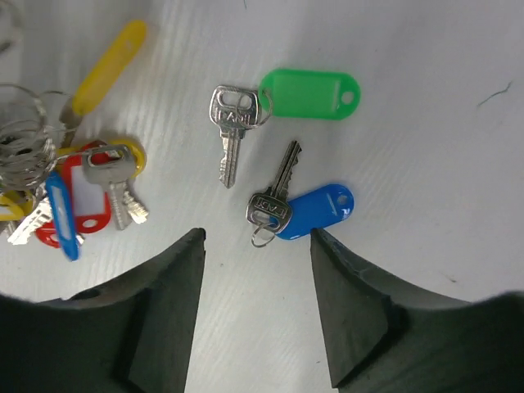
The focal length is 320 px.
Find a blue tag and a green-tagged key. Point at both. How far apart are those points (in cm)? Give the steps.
Blue tag: at (328, 205), depth ~ 17.5 cm
Green-tagged key: at (312, 94), depth ~ 15.2 cm
Offset across the image ~ 5.5 cm
Depth offset = 17.5 - 15.2 = 2.3 cm
Straight-line distance = sqrt(offset across the image**2 + depth offset**2) = sqrt(5.5**2 + 2.3**2) = 6.0 cm
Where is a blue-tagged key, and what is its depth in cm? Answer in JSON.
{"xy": [59, 196], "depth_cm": 16.7}
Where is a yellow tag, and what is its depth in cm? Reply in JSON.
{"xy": [95, 86], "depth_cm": 15.1}
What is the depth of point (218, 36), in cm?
14.4
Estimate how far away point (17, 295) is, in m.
0.210
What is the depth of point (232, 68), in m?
0.150
